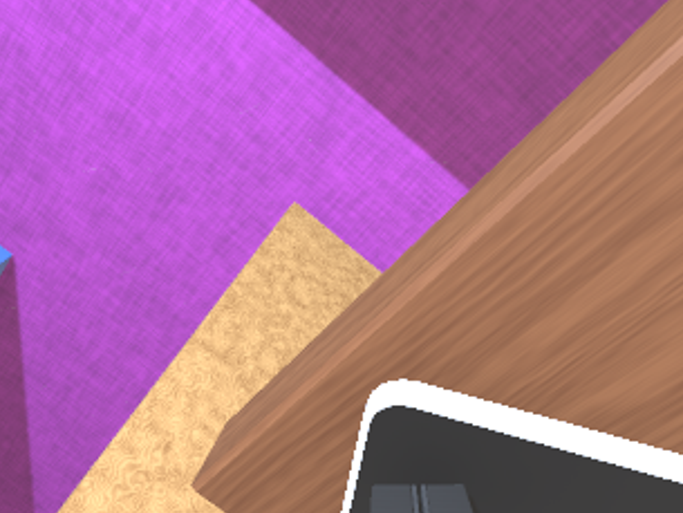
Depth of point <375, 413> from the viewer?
I'd estimate 0.152 meters.
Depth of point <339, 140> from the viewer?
I'd estimate 0.846 meters.
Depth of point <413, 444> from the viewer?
I'd estimate 0.154 meters.
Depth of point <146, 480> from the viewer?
I'd estimate 0.523 meters.
